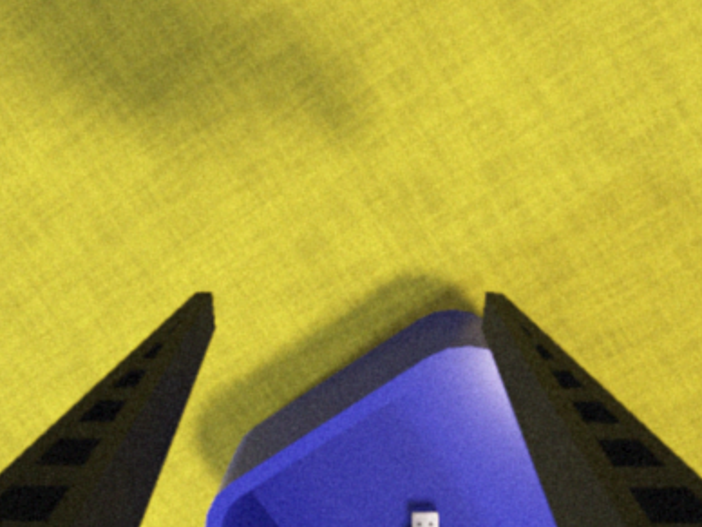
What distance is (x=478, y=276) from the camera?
0.24 m

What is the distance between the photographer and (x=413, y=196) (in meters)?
0.23

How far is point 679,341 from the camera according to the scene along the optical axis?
0.24 m

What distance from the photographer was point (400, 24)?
21.7 cm

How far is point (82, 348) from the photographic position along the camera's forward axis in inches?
10.31

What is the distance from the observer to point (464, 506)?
266 millimetres

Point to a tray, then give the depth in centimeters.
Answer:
[364,493], 26.8 centimeters

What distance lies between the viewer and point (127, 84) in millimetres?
230

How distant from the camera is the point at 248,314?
253mm
